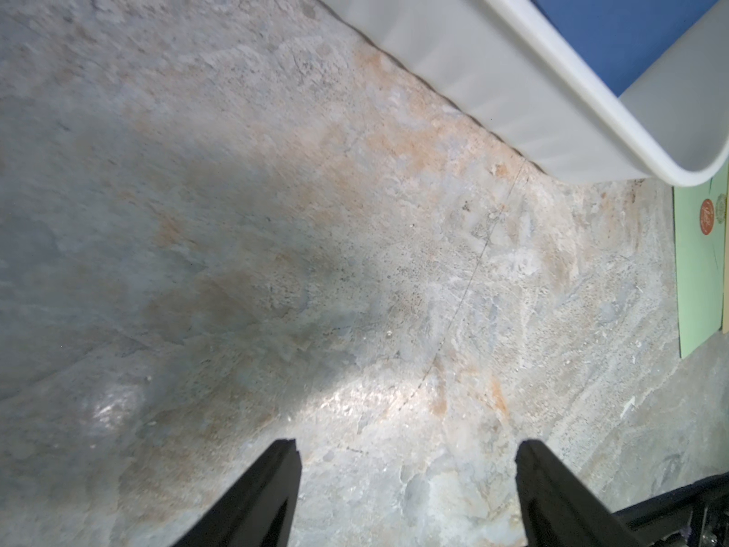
the green envelope lateral displacement from the fingertips (centimetres; use signs: + is right) ... +25.4
the green envelope approach depth from the gripper tips (centimetres) ... 20.2
